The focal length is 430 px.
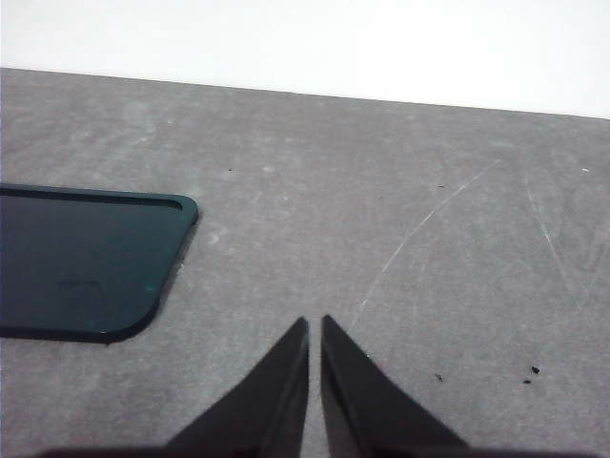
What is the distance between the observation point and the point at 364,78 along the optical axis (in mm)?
679

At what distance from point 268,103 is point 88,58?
0.298 meters

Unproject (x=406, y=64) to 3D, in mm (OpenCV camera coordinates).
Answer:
(145, -252, 665)

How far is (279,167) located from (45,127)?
0.279m

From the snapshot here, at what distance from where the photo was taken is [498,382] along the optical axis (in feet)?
0.829

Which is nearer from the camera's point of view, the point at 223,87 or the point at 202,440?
the point at 202,440

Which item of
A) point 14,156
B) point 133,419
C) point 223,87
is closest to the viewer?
point 133,419

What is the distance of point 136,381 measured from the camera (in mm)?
234

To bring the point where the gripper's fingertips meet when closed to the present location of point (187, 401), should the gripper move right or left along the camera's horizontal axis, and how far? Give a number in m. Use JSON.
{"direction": "left", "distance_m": 0.067}

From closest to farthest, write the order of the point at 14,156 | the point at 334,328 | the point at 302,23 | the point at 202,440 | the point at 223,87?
the point at 202,440 < the point at 334,328 < the point at 14,156 < the point at 302,23 < the point at 223,87

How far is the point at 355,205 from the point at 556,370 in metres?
0.211

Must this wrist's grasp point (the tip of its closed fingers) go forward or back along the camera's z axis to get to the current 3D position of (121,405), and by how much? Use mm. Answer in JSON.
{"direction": "forward", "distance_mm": 98}

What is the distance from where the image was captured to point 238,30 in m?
0.647

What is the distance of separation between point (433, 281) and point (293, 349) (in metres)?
0.246

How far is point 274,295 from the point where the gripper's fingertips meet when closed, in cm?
17.9

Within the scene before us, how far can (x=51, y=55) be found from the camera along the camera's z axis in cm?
67.2

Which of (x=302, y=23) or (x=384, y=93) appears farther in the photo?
(x=384, y=93)

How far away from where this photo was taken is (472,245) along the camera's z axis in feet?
1.211

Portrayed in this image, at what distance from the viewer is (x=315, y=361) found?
25.4cm

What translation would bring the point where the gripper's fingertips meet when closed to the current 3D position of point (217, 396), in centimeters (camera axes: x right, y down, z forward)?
(-5.2, 6.0, 10.7)

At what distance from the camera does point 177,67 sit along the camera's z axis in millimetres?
678

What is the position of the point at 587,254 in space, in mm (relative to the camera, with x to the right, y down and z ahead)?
(237, 23, 373)

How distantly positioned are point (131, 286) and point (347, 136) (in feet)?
1.146

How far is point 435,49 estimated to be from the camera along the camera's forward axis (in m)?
0.653

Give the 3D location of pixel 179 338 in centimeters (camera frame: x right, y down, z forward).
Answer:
(-8.0, 6.7, 26.0)

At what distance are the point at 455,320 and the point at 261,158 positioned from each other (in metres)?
0.279

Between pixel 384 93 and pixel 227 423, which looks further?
pixel 384 93
